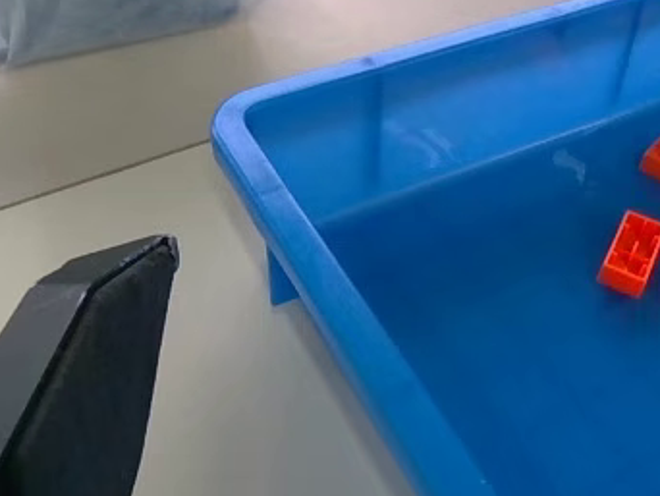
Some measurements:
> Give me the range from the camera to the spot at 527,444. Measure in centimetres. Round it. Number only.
22
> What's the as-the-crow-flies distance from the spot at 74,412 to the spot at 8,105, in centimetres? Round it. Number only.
28
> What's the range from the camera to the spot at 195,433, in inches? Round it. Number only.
9
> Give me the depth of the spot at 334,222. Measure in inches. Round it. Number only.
11
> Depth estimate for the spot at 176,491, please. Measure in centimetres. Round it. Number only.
21
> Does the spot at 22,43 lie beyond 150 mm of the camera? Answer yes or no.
yes
